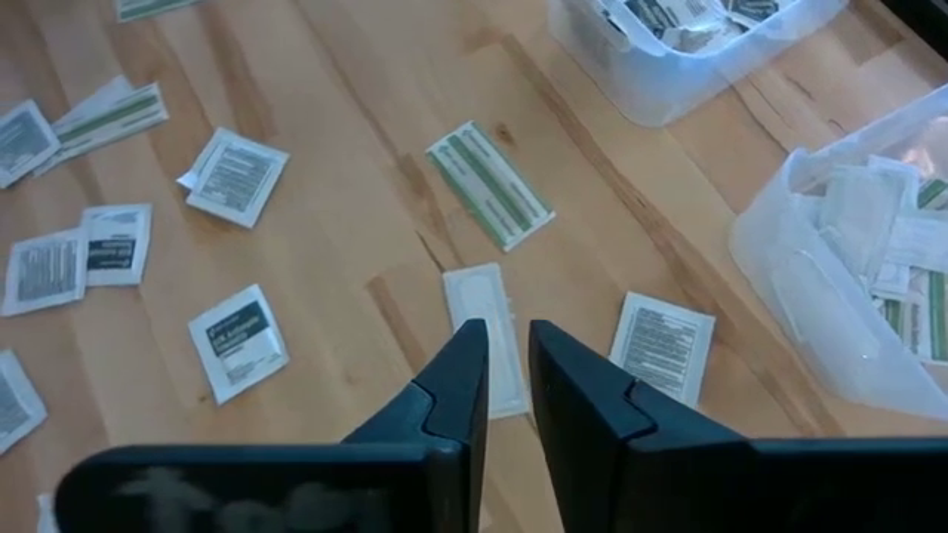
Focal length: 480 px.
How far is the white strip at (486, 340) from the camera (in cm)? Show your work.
Physical span ~ 8.9 cm
Edge pixels: (469, 269), (505, 417)
Span in pixels = sqrt((505 - 469)**2 + (417 - 269)**2) = 152 px
Depth = focal length * physical span / span in pixels = 480 * 8.9 / 152 = 28.1 cm
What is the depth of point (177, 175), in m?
0.329
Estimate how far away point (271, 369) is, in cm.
28.7
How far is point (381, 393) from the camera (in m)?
0.280
